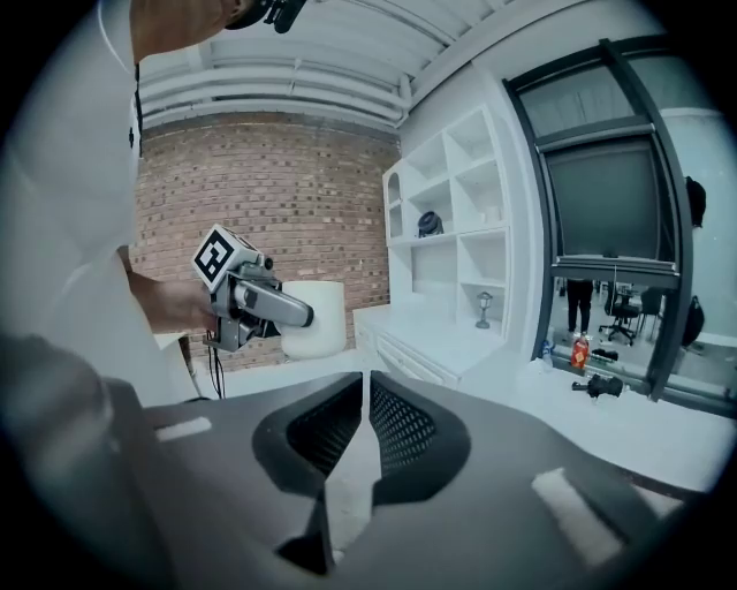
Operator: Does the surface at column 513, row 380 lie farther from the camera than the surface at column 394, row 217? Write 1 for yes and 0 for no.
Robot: 0
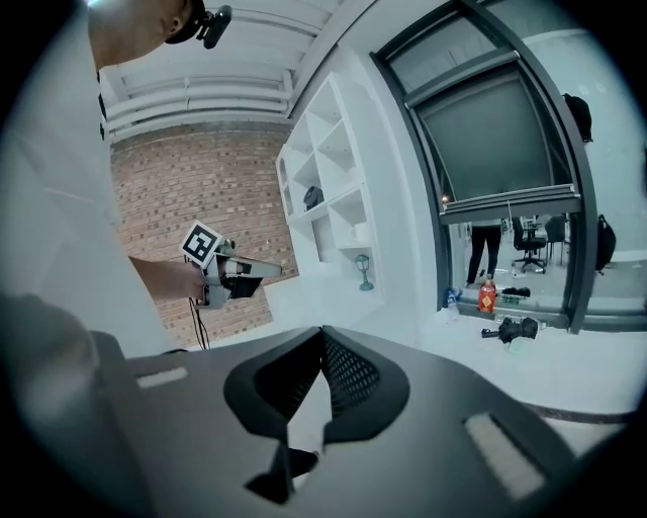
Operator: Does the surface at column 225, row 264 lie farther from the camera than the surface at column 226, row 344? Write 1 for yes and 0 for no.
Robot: 0
